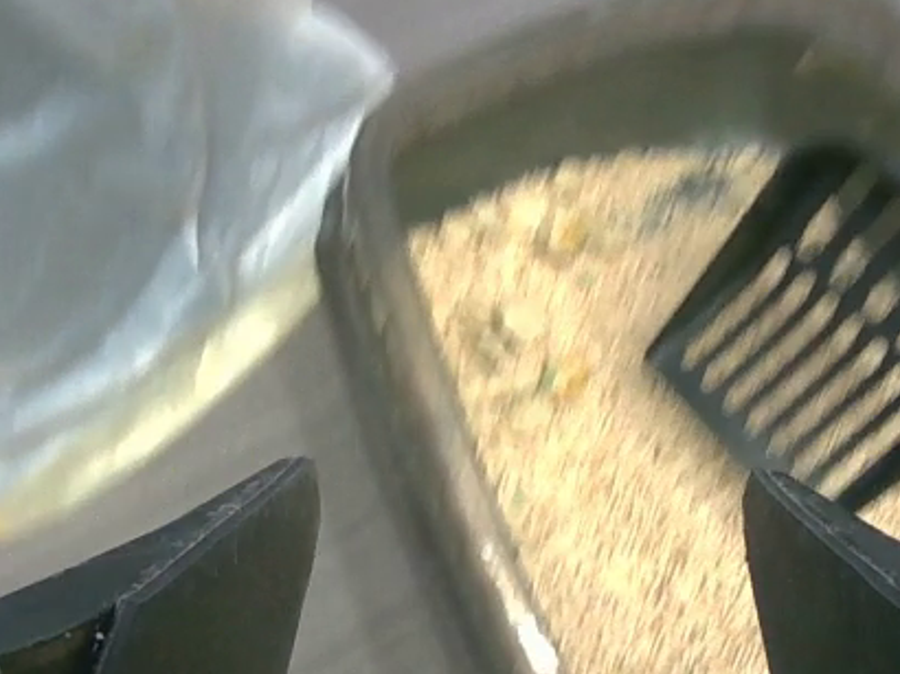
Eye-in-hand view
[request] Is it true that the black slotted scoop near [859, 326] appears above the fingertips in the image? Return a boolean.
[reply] True
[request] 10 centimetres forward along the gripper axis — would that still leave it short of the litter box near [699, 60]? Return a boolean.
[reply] True
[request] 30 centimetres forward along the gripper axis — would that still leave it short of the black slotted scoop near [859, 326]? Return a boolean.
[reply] False
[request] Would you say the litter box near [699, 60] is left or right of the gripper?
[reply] Right
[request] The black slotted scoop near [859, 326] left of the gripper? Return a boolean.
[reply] False
